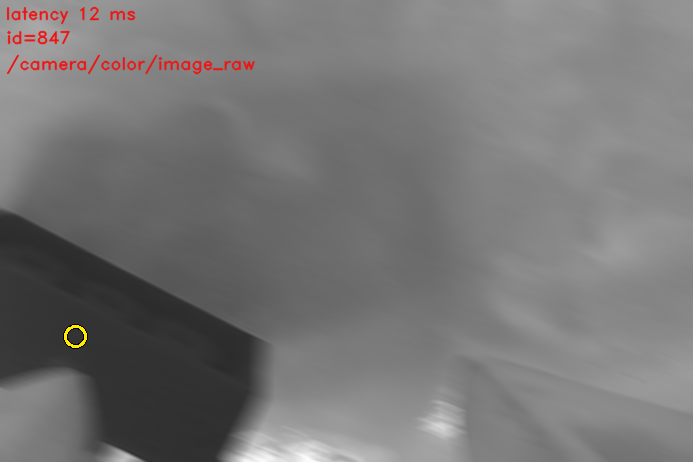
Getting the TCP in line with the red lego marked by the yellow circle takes 0.03 m to the left and 0.00 m up.
